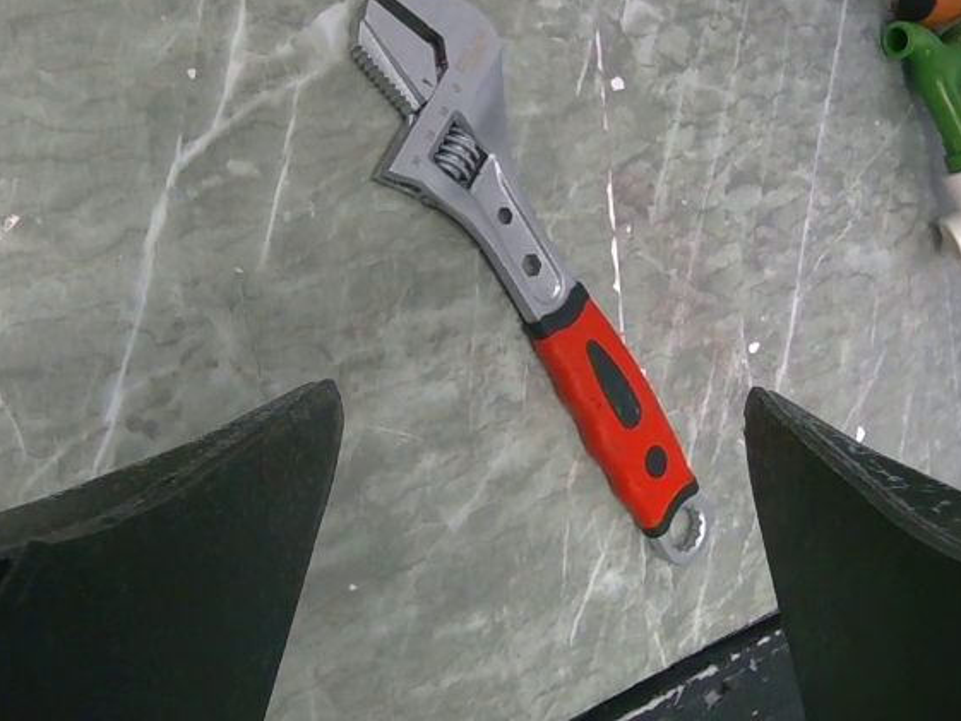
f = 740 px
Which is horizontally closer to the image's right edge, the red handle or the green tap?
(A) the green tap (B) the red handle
A
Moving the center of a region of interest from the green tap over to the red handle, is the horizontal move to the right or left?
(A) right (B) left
B
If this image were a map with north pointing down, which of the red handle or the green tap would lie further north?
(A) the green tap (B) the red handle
B
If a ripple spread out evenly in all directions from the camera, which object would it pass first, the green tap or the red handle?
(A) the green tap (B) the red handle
B
